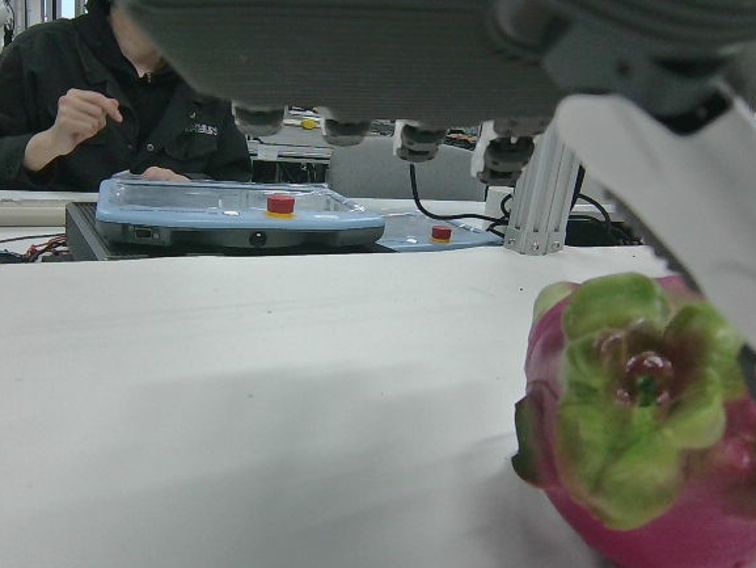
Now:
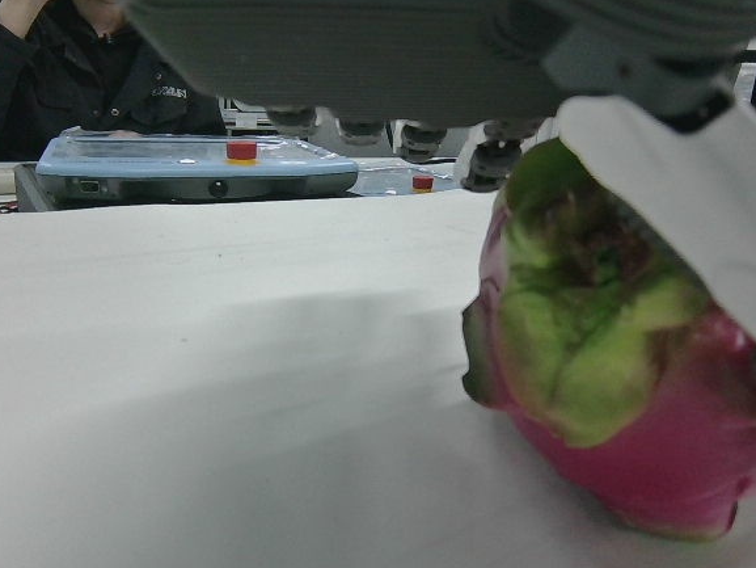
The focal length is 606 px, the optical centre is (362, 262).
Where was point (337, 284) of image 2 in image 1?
[376, 346]
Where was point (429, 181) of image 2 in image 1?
[447, 232]
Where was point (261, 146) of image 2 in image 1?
[294, 196]
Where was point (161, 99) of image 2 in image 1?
[194, 135]
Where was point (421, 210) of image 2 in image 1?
[444, 269]
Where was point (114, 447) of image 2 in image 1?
[207, 499]
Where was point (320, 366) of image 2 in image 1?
[368, 430]
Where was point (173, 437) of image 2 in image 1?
[253, 492]
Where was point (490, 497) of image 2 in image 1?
[519, 559]
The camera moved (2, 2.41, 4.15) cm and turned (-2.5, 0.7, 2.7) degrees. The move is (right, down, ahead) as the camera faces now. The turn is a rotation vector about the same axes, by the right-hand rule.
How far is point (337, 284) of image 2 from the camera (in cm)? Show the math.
In image 1: (376, 346)
Lens distortion: small
Corrected for the turn = (376, 346) rotated by (2.5, -0.7, -2.7) degrees = (372, 319)
Parallax in x = 372 − 337 = 35 px
Pixels from centre = 372 − 362 = 10 px
Depth = (focal length × move right − pixels from centre × move ahead) / parallax = (606 × 2 − 10 × 4.15) / 35 = (1212 − 41.5) / 35 = 1170.5 / 35 = 33.4 cm
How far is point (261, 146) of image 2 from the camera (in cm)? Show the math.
In image 1: (294, 196)
Lens distortion: small
Corrected for the turn = (294, 196) rotated by (2.5, -0.7, -2.7) degrees = (282, 172)
Parallax in y = 172 − 146 = 26 px
Pixels from centre = 172 − 262 = -90 px
Depth = (focal length × move down − pixels from centre × move ahead) / parallax = (606 × 2.41 − (-90) × 4.15) / 26 = (1460.46 − (-373.5)) / 26 = 1833.96 / 26 = 70.5 cm
